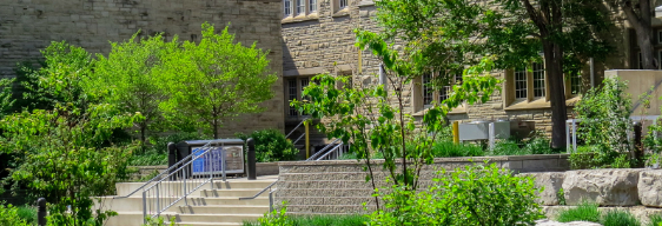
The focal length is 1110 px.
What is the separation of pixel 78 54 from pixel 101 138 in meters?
17.3

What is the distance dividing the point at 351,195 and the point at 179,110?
33.5ft

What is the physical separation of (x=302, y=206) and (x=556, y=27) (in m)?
6.87

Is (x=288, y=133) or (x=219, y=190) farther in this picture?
(x=288, y=133)

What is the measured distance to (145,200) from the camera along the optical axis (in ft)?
70.9

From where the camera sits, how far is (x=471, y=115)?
89.5 feet

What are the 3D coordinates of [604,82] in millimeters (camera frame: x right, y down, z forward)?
(4111, -451, 16601)

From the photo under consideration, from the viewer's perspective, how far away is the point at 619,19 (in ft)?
78.9

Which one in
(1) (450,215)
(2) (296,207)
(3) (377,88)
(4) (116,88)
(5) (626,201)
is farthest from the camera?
(4) (116,88)

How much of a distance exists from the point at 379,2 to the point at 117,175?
7.02 m

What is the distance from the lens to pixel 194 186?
73.7ft

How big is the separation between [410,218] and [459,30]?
15.0 metres

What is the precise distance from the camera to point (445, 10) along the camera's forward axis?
76.3ft

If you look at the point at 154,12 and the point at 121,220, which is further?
the point at 154,12

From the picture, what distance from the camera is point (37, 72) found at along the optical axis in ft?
89.2

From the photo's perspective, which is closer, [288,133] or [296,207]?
[296,207]

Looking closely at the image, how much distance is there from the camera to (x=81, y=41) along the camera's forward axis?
3043 cm

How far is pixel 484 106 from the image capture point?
27.0 m

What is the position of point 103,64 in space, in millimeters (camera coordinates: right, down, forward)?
(-5766, -1237, 28078)

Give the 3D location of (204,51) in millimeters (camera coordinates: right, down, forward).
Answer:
(-3121, -1525, 27331)

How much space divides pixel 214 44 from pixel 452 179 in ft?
66.5

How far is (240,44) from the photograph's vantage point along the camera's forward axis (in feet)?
97.8

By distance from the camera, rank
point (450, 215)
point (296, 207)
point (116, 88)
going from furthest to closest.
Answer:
point (116, 88)
point (296, 207)
point (450, 215)
